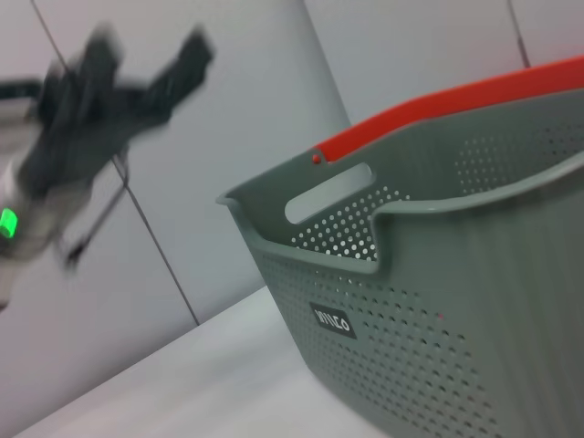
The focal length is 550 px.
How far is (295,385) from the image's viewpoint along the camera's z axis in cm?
53.5

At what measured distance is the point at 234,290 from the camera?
83.7 cm

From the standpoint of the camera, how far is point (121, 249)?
2.494 ft

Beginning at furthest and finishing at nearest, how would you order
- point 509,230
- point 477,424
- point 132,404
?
point 132,404
point 477,424
point 509,230

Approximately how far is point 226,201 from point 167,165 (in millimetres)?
337

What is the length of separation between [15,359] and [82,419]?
132 mm

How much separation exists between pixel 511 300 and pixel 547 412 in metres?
0.06

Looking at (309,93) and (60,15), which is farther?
(309,93)

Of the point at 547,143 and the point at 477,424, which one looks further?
the point at 547,143

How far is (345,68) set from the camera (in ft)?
2.61

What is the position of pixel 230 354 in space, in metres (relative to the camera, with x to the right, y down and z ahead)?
(-0.080, 0.159, 0.661)

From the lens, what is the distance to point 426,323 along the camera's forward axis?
0.28m

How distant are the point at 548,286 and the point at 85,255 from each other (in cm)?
64.0

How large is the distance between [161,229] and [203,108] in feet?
0.60

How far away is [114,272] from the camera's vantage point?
0.76 meters

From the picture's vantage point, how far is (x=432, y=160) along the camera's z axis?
58.9 centimetres

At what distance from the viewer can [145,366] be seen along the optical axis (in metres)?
0.74

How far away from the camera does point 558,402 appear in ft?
0.82

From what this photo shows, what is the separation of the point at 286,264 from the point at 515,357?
0.642 feet

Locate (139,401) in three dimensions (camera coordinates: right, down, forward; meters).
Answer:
(-0.183, 0.210, 0.644)

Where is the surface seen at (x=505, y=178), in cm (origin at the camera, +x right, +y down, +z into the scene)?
(19.6, -4.0, 52.4)

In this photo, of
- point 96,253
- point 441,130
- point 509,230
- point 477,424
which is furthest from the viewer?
point 96,253
